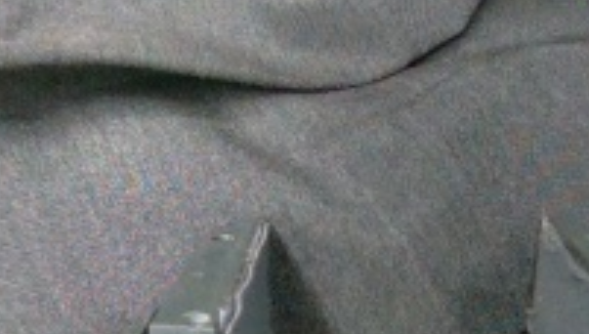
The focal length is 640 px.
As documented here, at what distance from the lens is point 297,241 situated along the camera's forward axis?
0.13 m

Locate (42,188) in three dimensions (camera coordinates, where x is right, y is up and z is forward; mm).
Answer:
(-59, -6, 154)

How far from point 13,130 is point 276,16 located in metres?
0.07

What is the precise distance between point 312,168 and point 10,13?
0.304 feet

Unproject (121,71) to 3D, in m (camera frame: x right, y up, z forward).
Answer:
(-0.042, 0.023, 0.164)

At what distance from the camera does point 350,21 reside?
0.501ft

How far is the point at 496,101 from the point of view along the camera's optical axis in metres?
0.14

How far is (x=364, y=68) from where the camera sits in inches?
6.02

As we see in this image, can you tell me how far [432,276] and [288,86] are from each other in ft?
0.19

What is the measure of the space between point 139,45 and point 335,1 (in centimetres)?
4.9

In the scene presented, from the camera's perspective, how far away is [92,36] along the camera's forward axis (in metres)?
0.16

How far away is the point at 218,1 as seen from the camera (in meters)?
0.16

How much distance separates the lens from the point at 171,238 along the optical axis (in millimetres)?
137

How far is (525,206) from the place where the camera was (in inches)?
4.89

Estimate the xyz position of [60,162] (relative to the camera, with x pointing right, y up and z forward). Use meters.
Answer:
(-0.056, 0.001, 0.157)

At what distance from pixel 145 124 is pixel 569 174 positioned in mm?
98

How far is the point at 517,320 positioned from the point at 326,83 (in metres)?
0.07

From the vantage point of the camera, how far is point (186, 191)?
0.464ft
